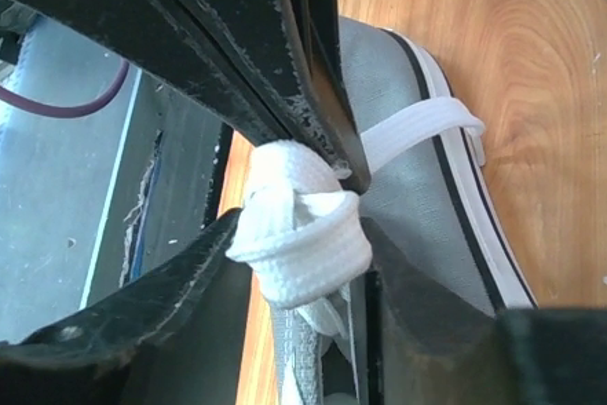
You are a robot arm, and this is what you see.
If a grayscale depth render shows close things white and distant things black, which would be whiter, the knot or the shoe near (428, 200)?
A. the shoe
B. the knot
B.
Told to pick the object farther left in the photo, which should the robot choose: the knot or the shoe?
A. the shoe
B. the knot
B.
Swinging the camera to the left, is the shoe lost from view later or earlier than the middle of the current shot?
A. later
B. earlier
B.
Sorting items by how far they are from the camera, closest first, does the shoe come after the knot?
A. no
B. yes
B.
